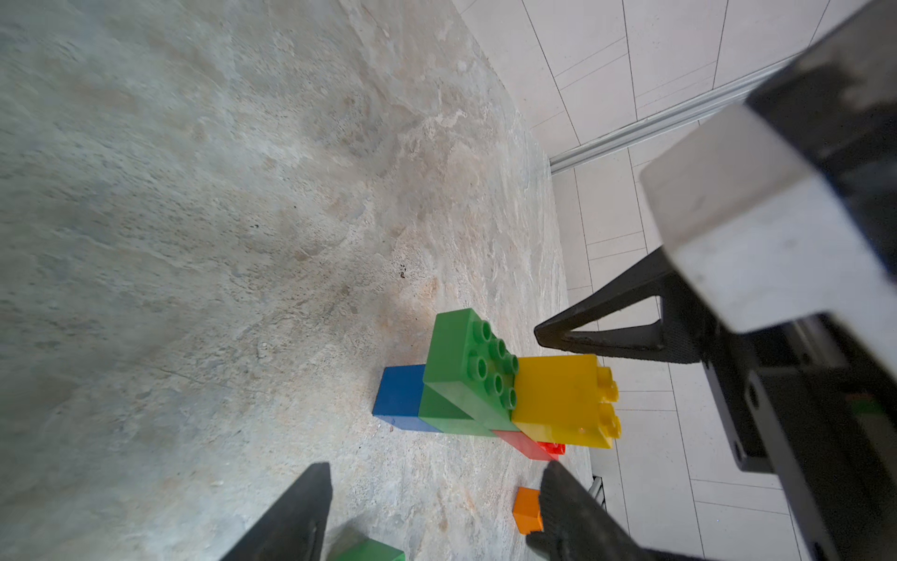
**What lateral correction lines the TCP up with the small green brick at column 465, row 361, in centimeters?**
1.2 centimeters right

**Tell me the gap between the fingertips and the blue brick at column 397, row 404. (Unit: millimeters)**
97 millimeters

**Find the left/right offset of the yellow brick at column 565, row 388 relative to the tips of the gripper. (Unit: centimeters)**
5.8 centimeters right

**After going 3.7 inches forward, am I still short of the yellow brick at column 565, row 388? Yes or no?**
No

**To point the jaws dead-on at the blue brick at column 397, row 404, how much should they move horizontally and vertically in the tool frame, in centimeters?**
2.3 centimeters left / 5.3 centimeters down

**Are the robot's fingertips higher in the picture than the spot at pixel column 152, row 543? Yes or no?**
Yes

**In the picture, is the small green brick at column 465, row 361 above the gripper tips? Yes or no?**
Yes

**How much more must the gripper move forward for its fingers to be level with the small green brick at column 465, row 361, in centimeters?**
3.6 centimeters

